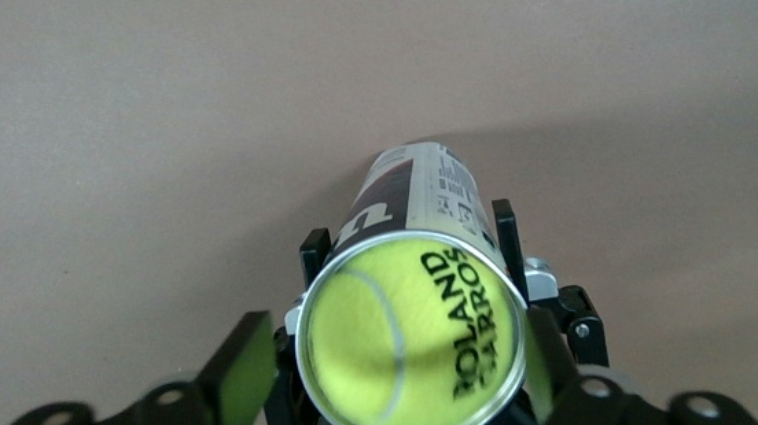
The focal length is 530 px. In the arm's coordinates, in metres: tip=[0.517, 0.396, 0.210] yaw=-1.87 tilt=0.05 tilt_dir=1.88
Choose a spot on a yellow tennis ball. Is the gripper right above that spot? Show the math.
Yellow tennis ball: at (409, 342)
Spot straight below the gripper: (398, 326)
Gap right in the picture ≈ 0.005 m
Gap up in the picture ≈ -0.005 m
Picture right, in the arm's axes = (cos(yaw), sin(yaw)) = (cos(-1.87), sin(-1.87)) = (-0.295, -0.956)
Picture up, in the arm's axes = (-sin(yaw), cos(yaw)) = (0.956, -0.295)
Move = gap right × picture right + gap up × picture up = 0.005 × (-0.295, -0.956) + (-0.005) × (0.956, -0.295) = (-0.006, -0.003) m
New position = tip + move = (0.517, 0.396) + (-0.006, -0.003) = (0.511, 0.393) m
Distance to move = √((-0.006)² + (-0.003)²) = 0.007 m
Lined up (within 0.02 m)? 0.007 < 0.02, so yes
